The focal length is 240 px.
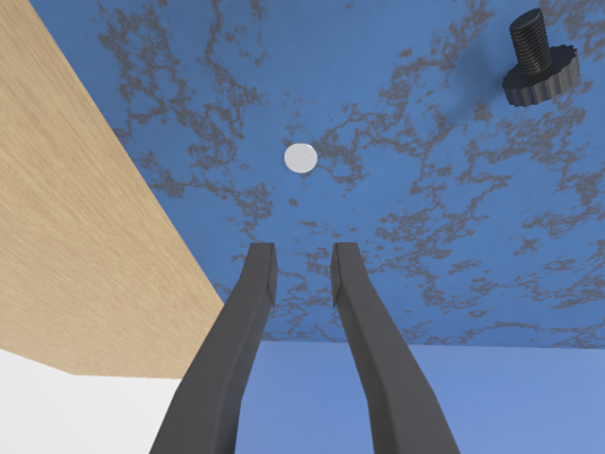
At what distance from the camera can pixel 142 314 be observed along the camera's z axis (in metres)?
2.231

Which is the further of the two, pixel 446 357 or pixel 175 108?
pixel 446 357

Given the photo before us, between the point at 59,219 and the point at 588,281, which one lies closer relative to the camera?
the point at 588,281

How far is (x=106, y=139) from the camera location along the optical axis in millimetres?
991

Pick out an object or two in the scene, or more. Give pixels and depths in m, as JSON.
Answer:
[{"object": "bolt", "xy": [538, 63], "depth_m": 0.122}, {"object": "coin", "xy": [301, 157], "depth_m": 0.185}]

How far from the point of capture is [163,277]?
1.746 m

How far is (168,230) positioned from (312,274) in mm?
1321

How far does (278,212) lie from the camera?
230 mm

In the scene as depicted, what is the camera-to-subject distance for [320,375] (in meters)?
0.476

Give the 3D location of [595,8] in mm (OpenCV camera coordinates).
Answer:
(146, -109, 121)

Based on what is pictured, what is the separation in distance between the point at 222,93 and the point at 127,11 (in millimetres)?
58

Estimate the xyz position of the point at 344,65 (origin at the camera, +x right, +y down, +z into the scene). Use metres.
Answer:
(0.025, -0.095, 0.143)

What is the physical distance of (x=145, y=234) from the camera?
1.408 m

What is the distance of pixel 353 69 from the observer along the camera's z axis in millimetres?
144

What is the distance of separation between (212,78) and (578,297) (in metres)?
0.476

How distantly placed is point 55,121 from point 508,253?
1.440 metres

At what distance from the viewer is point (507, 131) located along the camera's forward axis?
16.6cm

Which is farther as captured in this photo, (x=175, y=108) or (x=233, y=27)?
(x=175, y=108)
